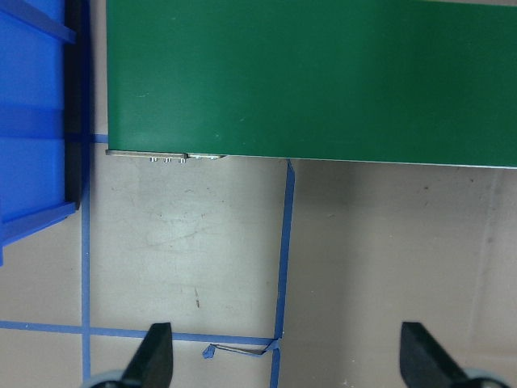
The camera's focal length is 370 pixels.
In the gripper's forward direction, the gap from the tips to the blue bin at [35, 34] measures 21.4 centimeters.
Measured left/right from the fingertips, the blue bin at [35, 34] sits 22.8 centimeters left.
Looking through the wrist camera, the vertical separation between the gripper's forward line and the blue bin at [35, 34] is 18.7 centimeters up.
